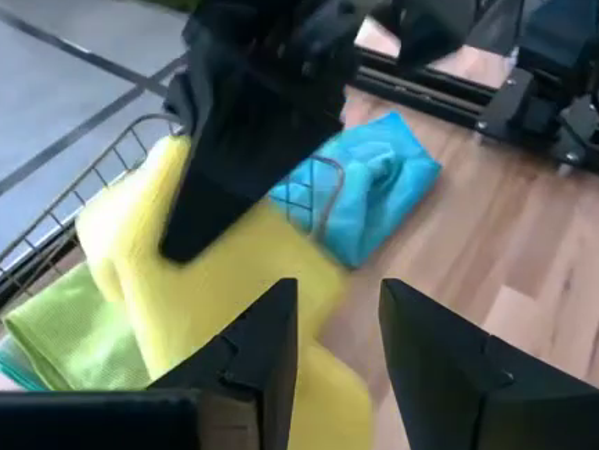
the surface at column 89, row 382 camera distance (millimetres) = 346
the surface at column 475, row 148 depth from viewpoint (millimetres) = 571
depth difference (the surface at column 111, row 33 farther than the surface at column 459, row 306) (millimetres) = 2112
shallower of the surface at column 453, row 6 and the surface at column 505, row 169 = surface at column 453, row 6
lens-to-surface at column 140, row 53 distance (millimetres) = 2413
